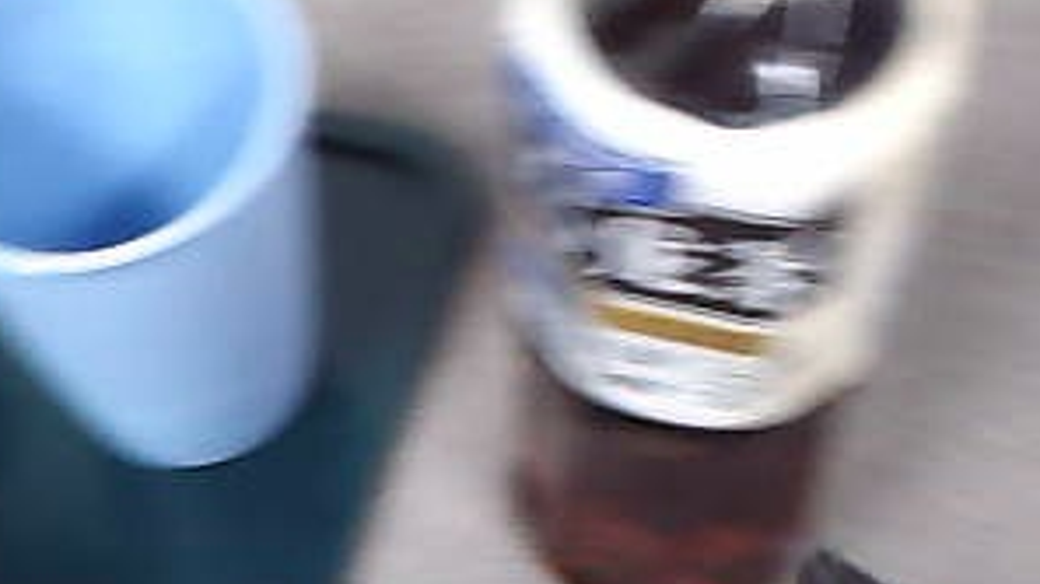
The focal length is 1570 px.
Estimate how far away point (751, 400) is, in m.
0.256
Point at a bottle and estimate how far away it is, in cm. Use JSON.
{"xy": [740, 36], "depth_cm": 20.4}
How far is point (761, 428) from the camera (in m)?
0.265
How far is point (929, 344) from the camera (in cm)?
37.8
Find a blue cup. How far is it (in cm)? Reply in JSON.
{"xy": [85, 124], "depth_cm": 36.1}
